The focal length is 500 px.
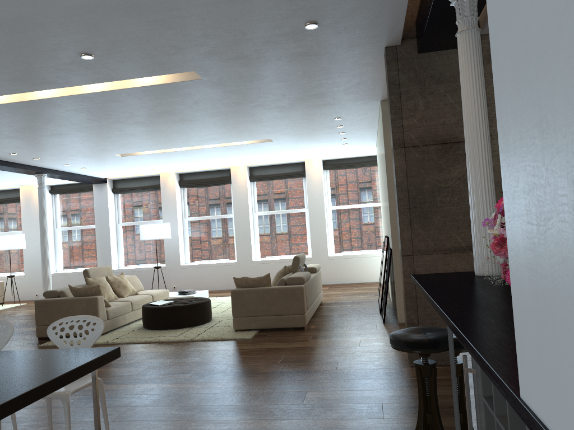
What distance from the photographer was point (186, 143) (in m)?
8.74

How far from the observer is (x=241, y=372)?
15.8ft

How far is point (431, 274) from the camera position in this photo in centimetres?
363

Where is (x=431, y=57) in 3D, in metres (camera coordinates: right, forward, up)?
(1.34, 4.61, 1.46)

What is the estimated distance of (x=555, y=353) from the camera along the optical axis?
83cm

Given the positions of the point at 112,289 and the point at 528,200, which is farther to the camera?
the point at 112,289

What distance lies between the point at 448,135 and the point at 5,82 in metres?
4.33

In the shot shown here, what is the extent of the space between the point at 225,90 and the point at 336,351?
3.18m

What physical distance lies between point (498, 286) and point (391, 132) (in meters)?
2.29

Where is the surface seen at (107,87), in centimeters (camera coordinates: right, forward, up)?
(-195, 542, 139)

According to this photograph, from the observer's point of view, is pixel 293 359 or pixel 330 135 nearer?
pixel 293 359

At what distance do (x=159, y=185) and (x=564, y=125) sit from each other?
12550 millimetres

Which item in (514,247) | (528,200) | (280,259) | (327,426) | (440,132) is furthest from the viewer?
(280,259)

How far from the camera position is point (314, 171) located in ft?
38.9

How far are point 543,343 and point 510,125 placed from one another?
42cm

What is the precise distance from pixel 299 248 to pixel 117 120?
640 cm

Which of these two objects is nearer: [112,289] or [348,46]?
[348,46]

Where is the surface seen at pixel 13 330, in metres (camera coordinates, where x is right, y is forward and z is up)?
(-1.95, 3.55, -0.83)

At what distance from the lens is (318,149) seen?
10451 mm

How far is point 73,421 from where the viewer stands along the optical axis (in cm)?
377

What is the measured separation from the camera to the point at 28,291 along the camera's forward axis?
13.0m

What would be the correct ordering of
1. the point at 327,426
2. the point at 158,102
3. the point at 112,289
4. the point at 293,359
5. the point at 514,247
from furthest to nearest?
the point at 112,289 > the point at 158,102 > the point at 293,359 > the point at 327,426 > the point at 514,247

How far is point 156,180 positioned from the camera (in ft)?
42.0
